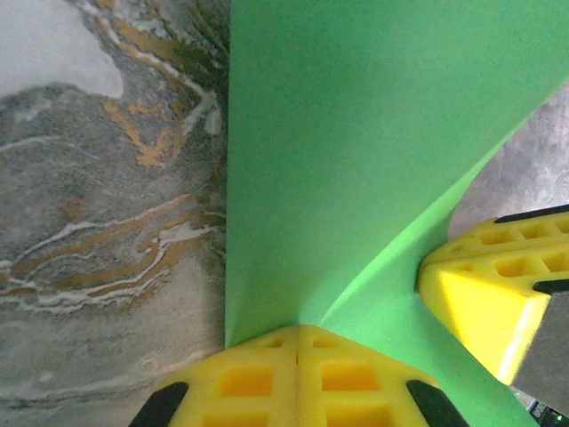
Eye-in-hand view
The spot at pixel (x=29, y=395) is how far from the camera (mm)? 56
Less than 50 mm from the camera: is that where the paper located at (x=356, y=151) is? True or false? false
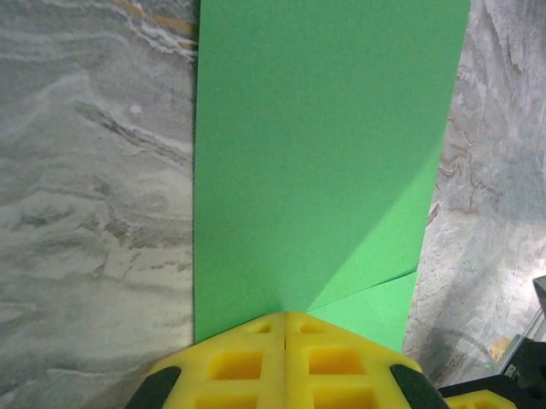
The paper located at (x=324, y=153) is how far from the camera (mm)? 91
Less than 50 mm from the camera: is that where the spot at pixel (x=380, y=221) is? True or false? false
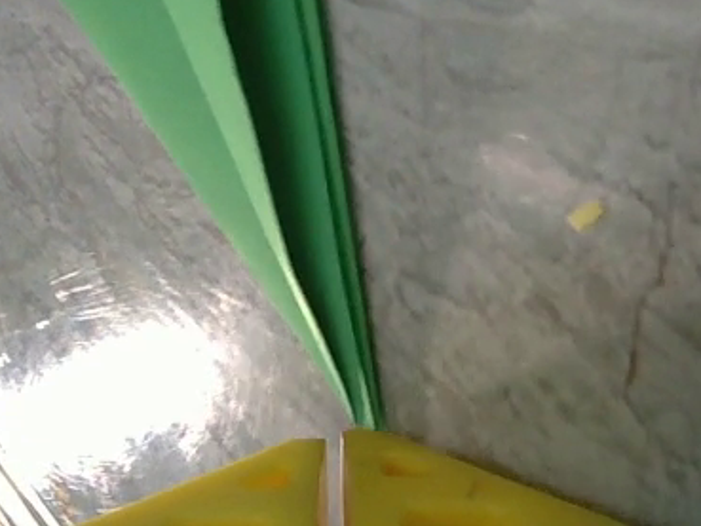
The spot at pixel (x=565, y=373) is how far from the camera (mm)? 74
Less than 200 mm from the camera: is that where the stacked green layers located at (x=230, y=56) is? True or false? true
